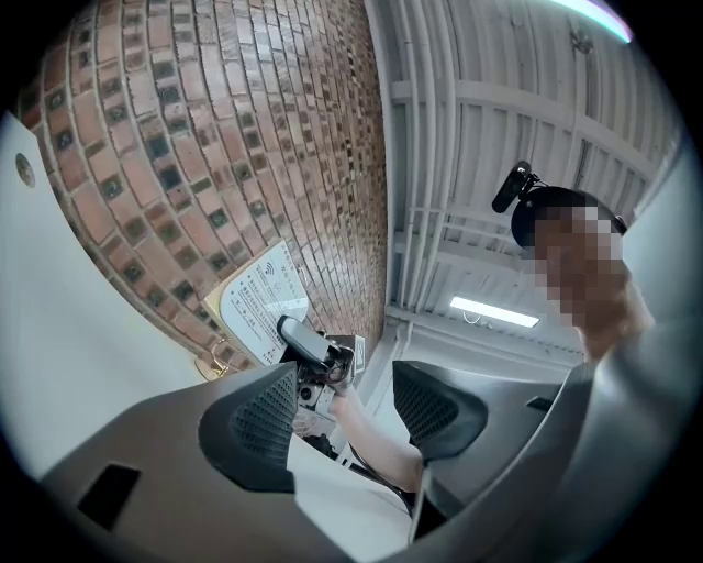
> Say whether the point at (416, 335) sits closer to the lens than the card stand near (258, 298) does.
No
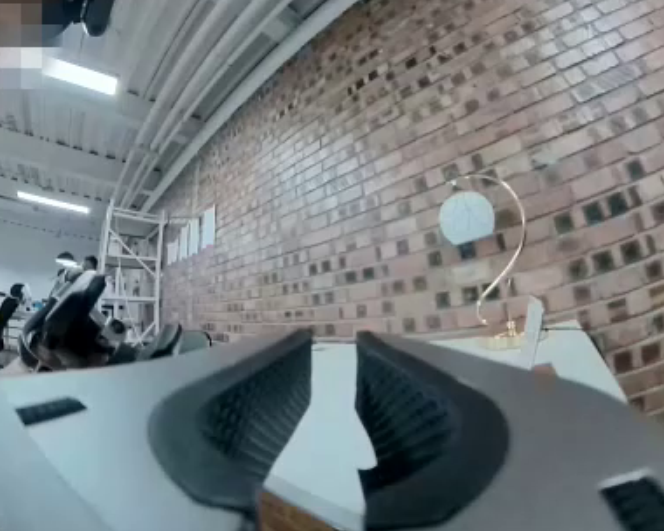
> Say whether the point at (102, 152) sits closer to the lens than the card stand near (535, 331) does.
No
